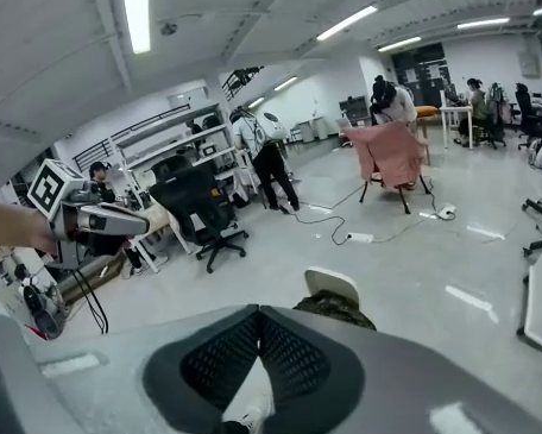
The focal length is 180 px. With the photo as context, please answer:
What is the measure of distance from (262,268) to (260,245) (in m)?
0.375

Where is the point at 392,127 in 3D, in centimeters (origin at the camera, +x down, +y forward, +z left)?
(-69.6, 119.8, -96.1)

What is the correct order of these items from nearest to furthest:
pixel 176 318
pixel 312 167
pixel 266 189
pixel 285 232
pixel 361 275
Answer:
pixel 361 275 < pixel 176 318 < pixel 285 232 < pixel 266 189 < pixel 312 167

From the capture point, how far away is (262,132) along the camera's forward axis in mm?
1931

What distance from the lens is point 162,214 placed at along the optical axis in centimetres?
194.5

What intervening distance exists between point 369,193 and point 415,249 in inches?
45.67

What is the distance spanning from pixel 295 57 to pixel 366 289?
5289 millimetres

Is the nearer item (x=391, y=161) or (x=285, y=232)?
(x=391, y=161)

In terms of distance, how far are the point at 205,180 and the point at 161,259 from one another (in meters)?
1.594

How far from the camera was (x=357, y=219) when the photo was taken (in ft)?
5.774

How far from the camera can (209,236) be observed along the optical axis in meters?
1.639

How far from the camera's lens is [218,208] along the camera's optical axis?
160.2 cm

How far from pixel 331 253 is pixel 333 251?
0.111 ft

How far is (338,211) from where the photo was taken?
204.4 centimetres

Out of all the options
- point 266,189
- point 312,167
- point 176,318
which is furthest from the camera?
point 312,167

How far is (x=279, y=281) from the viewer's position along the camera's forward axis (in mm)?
1365

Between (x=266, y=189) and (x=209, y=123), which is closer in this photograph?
(x=266, y=189)

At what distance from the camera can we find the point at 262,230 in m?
2.222

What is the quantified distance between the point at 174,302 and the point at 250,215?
164.4 cm

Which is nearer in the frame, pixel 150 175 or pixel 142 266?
pixel 142 266

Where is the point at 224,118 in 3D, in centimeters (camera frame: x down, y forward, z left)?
(-191.0, 314.3, 88.0)

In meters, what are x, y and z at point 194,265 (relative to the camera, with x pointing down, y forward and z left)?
(0.576, 1.958, 0.898)

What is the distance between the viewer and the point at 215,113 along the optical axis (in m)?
3.132
